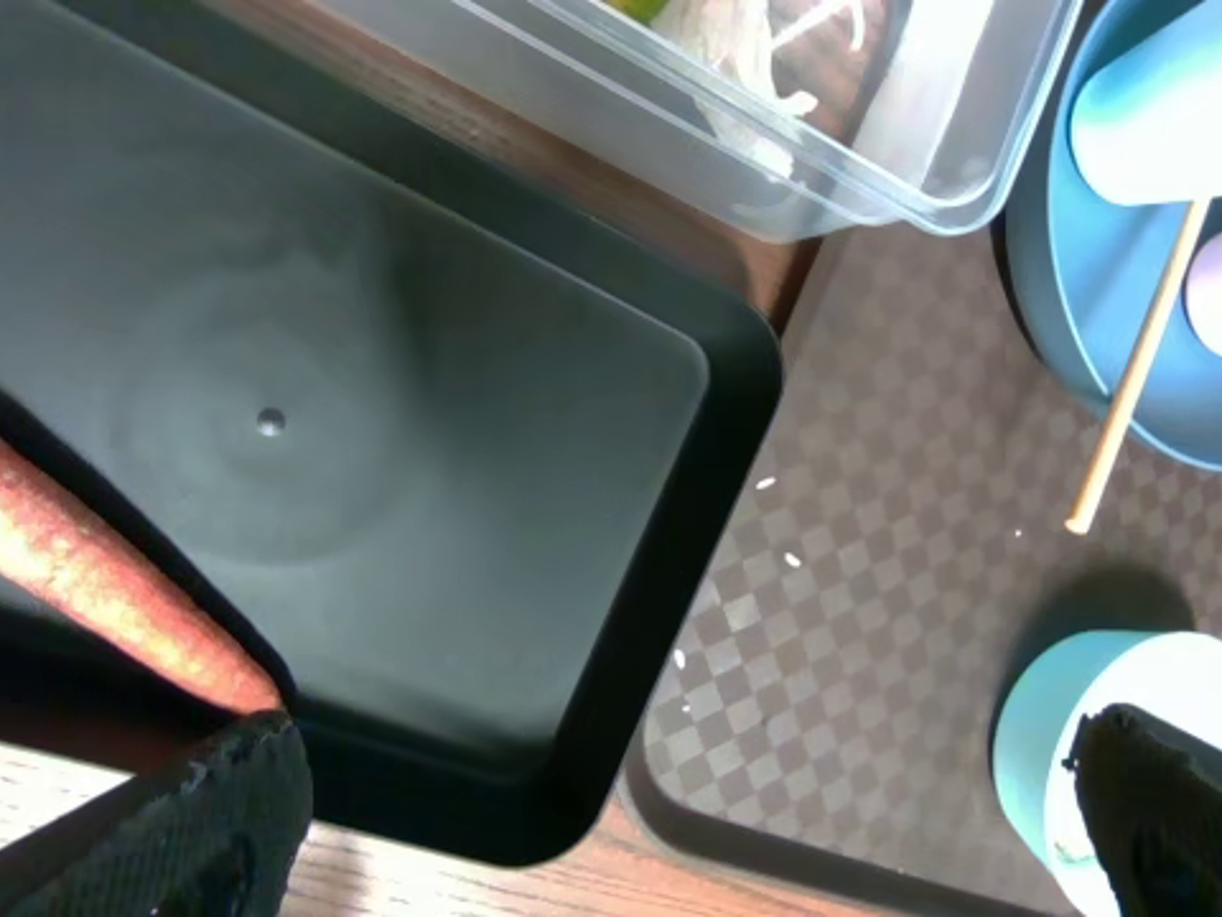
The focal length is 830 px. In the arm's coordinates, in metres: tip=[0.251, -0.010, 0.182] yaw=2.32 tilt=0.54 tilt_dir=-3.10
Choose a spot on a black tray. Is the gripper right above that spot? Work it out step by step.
Black tray: pixel (378, 385)
Going straight down, the gripper lands at: (474, 530)
Gap right in the picture ≈ -0.029 m
Gap up in the picture ≈ 0.047 m
Picture right, in the arm's axes = (cos(yaw), sin(yaw)) = (cos(2.32), sin(2.32)) = (-0.681, 0.732)
Picture up, in the arm's axes = (-sin(yaw), cos(yaw)) = (-0.732, -0.681)
Move = gap right × picture right + gap up × picture up = -0.029 × (-0.681, 0.732) + 0.047 × (-0.732, -0.681) = (-0.015, -0.053) m
Goal = tip + move = (0.251, -0.010) + (-0.015, -0.053) = (0.236, -0.063) m
Distance to move = √((-0.015)² + (-0.053)²) = 0.055 m
Lined up (within 0.02 m)? 0.055 ≥ 0.02, so no
